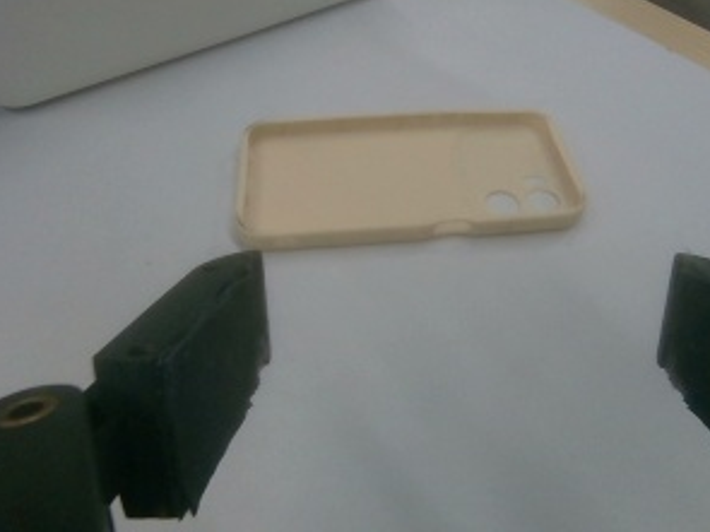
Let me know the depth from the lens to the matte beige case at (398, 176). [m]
0.269 m
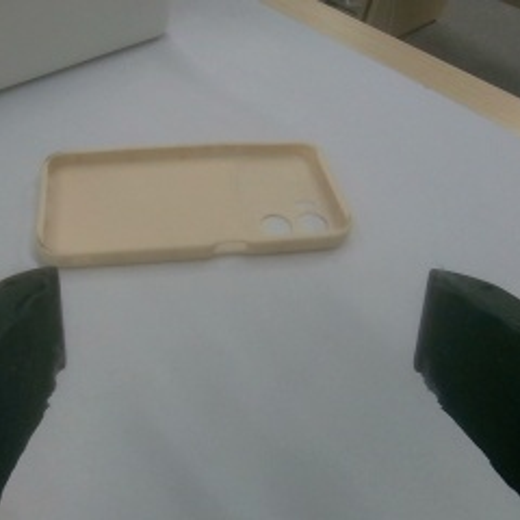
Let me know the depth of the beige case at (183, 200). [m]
0.271 m
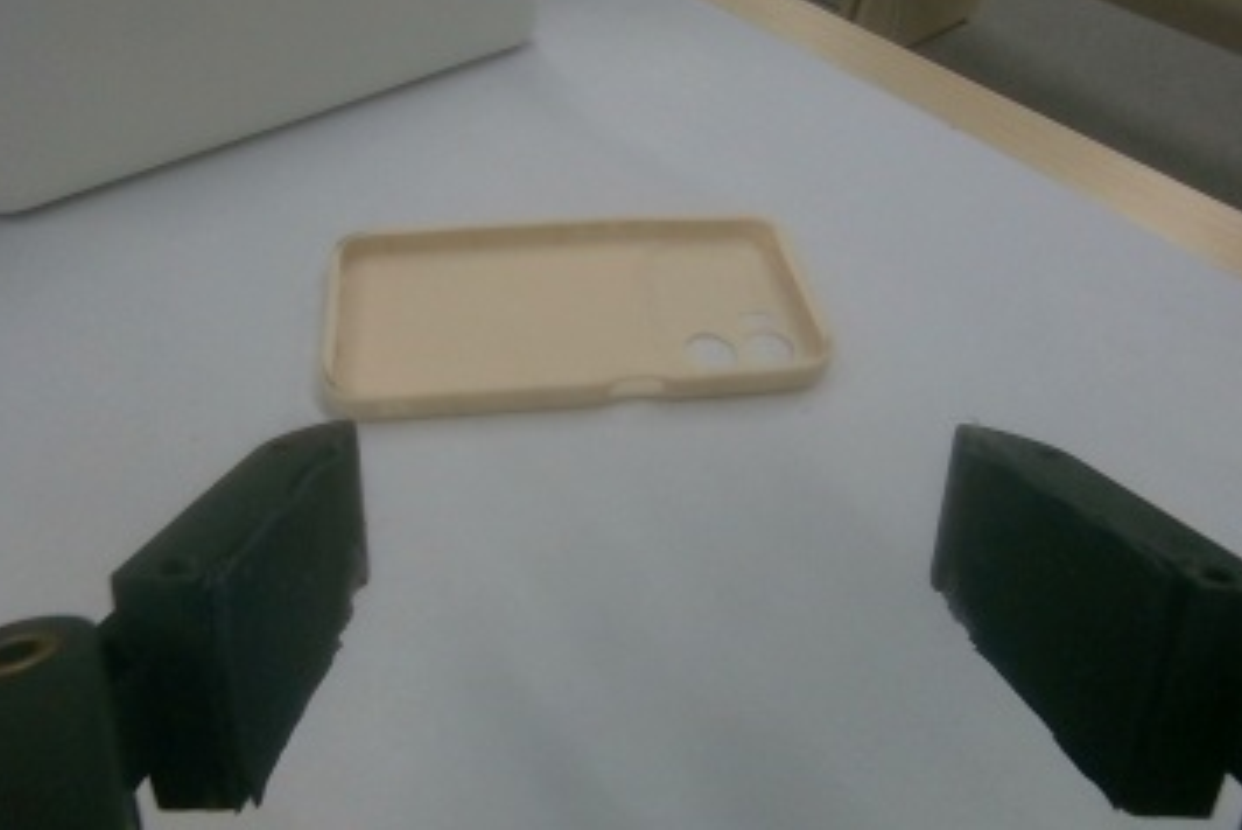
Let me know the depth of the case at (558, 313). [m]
0.269 m
